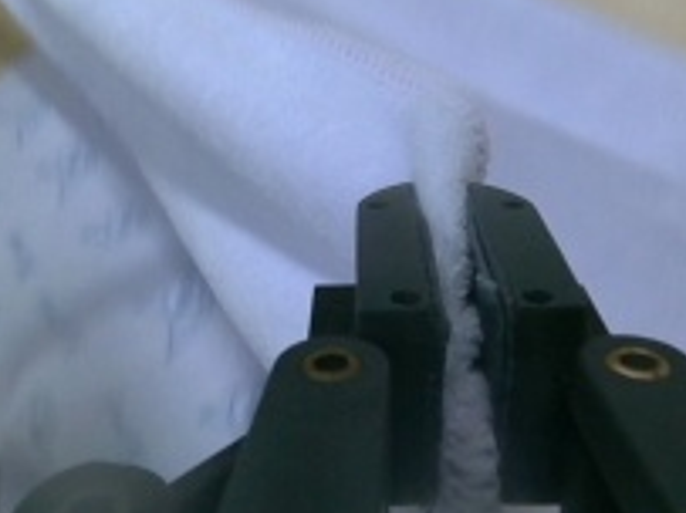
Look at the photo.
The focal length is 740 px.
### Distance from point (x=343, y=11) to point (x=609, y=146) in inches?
5.4in

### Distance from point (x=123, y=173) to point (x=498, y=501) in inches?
9.1in

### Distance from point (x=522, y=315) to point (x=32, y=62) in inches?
13.6in

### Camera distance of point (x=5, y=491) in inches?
9.7in

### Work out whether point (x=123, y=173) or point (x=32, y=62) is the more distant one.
Point (x=32, y=62)

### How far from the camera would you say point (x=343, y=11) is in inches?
11.9in

